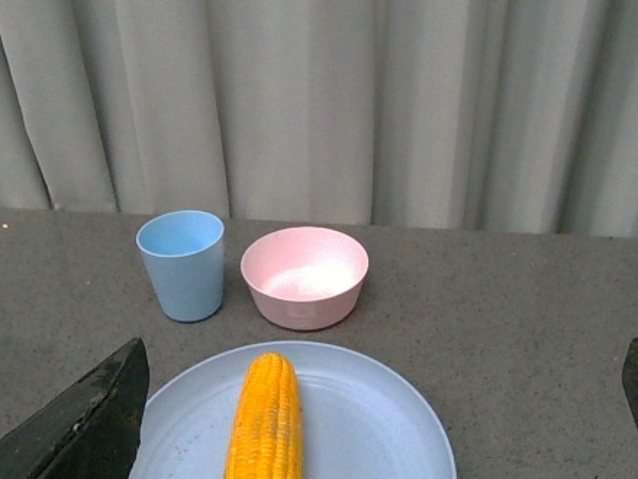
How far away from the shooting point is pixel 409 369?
48.5cm

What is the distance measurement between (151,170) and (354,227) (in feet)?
0.804

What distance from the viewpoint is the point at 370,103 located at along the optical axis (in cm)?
62.3

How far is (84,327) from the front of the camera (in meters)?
0.539

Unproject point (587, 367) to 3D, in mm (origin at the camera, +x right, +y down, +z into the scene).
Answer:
(226, 108, 483)

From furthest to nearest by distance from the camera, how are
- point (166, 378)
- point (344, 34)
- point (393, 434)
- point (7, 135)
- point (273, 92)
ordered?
point (7, 135), point (273, 92), point (344, 34), point (166, 378), point (393, 434)

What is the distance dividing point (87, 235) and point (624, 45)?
620 millimetres

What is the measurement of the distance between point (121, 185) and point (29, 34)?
20.0cm

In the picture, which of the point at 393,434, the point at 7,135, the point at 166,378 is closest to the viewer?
the point at 393,434

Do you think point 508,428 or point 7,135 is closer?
point 508,428

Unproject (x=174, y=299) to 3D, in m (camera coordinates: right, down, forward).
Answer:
(-0.130, 0.054, 0.523)

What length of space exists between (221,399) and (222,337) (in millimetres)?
86

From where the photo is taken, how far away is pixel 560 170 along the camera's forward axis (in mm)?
638

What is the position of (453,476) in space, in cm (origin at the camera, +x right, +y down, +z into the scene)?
(8.4, 14.9, 36.5)

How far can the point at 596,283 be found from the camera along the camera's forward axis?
581 millimetres

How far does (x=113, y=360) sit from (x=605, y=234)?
2.258ft

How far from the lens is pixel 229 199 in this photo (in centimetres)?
70.4

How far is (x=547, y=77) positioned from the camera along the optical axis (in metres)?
0.586

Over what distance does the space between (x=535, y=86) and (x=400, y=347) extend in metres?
0.312

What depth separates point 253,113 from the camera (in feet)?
2.081

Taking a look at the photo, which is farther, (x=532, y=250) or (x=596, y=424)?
(x=532, y=250)

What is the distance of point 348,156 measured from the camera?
0.646 m
